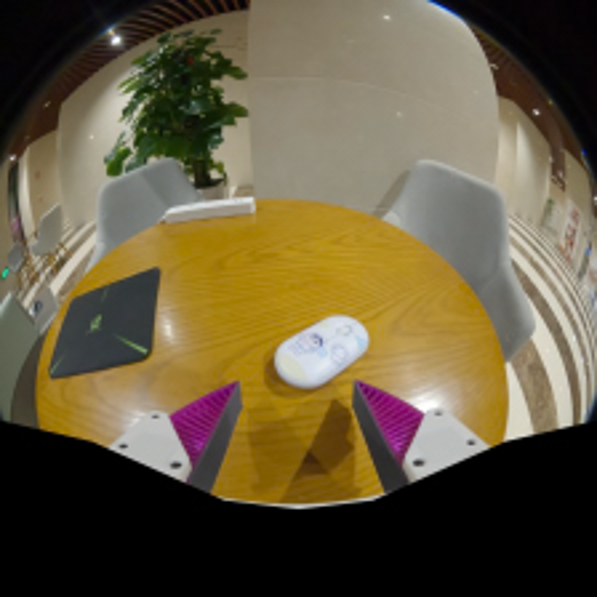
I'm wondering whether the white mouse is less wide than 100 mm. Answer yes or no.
Yes.
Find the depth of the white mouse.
220 mm.
